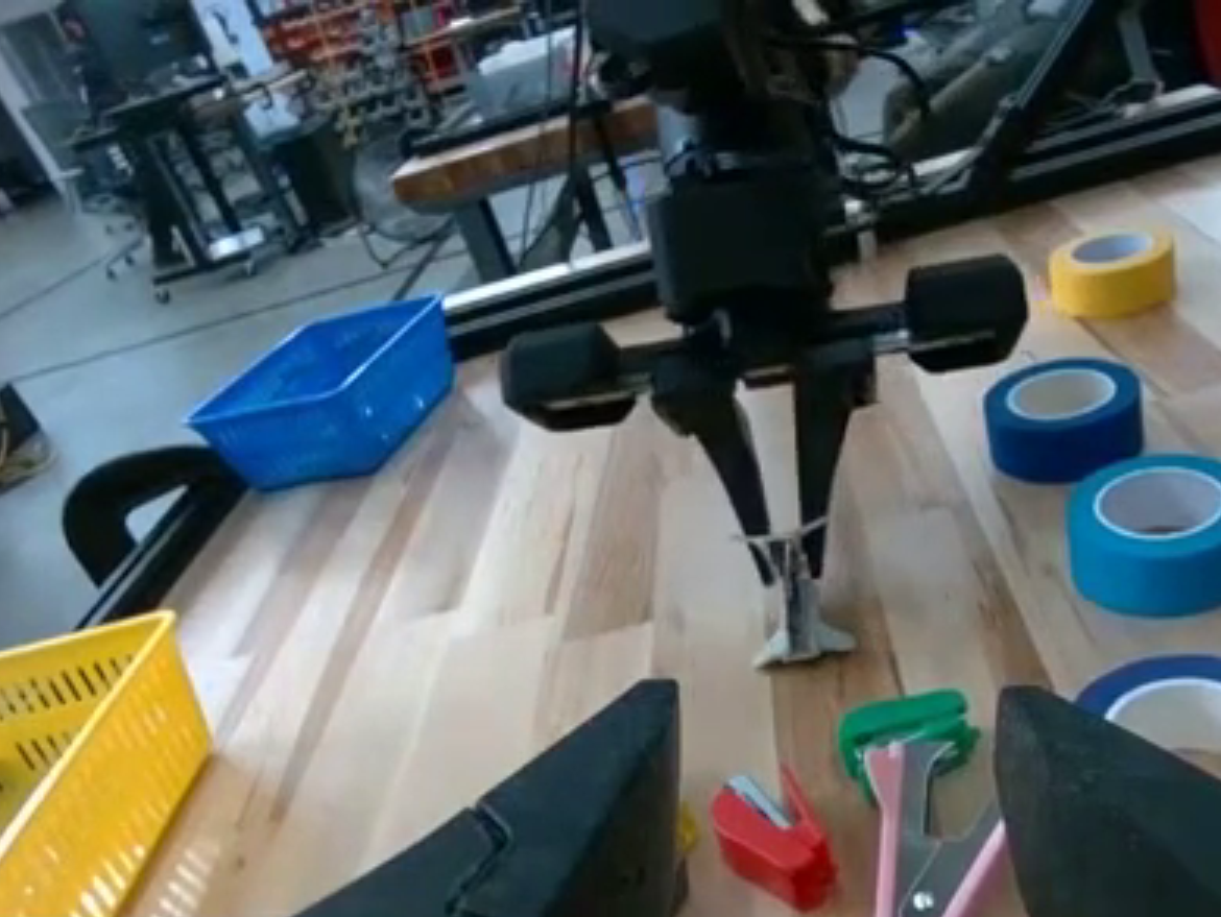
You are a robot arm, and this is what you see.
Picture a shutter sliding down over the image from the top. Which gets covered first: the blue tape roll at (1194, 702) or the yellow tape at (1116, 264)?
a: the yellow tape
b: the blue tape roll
a: the yellow tape
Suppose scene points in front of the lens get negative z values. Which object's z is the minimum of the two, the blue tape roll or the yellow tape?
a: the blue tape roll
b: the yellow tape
b: the yellow tape
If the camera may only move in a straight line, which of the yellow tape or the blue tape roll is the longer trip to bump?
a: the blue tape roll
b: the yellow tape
b: the yellow tape
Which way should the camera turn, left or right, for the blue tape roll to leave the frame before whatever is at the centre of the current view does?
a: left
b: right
a: left
